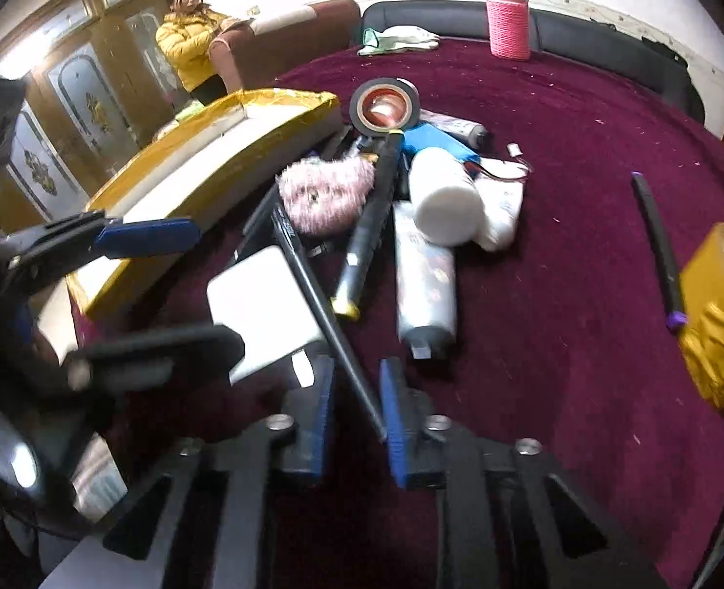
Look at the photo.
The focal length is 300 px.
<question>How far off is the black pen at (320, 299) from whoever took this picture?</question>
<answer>About 0.140 m</answer>
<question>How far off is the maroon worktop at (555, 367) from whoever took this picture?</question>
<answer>About 0.115 m</answer>
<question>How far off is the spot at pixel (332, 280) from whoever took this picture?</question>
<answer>About 0.166 m</answer>
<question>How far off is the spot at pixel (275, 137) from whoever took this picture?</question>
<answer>About 0.218 m</answer>
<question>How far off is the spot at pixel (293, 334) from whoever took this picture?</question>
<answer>About 0.120 m</answer>
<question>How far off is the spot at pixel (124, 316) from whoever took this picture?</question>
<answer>About 0.180 m</answer>
